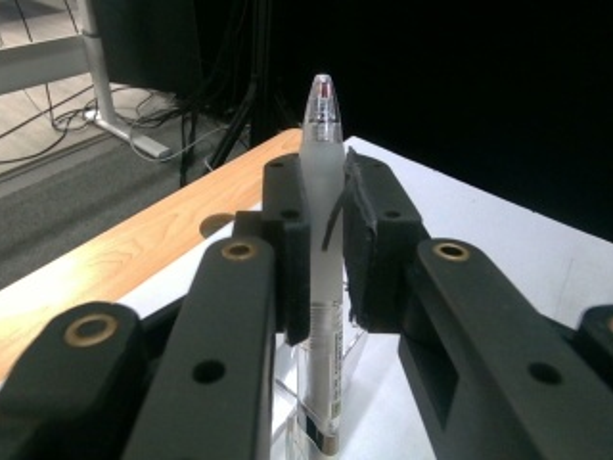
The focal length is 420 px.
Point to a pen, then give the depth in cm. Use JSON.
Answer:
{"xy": [322, 221], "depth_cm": 10.2}

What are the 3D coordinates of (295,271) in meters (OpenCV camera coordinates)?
(-0.002, 0.008, 0.085)

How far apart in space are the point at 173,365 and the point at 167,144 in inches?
70.23

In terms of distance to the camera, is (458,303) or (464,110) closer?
(458,303)

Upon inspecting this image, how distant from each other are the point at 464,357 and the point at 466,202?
47.5cm

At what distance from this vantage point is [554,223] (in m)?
0.491

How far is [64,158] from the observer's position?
5.102 ft

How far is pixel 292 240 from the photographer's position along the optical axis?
83mm

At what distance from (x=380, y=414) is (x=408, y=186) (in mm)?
298

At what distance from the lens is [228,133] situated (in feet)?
4.933

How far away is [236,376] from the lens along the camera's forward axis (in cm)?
5.4

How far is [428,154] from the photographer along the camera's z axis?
1181mm

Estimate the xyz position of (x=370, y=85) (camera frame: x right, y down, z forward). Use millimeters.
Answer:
(183, -415, 1198)

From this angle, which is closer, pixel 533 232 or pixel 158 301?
pixel 158 301

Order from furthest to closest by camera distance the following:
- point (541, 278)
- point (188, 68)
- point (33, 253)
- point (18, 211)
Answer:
point (188, 68) → point (18, 211) → point (33, 253) → point (541, 278)

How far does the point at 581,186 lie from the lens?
38.88 inches

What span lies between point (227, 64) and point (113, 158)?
1.887ft

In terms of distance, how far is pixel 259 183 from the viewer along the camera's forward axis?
51.6cm
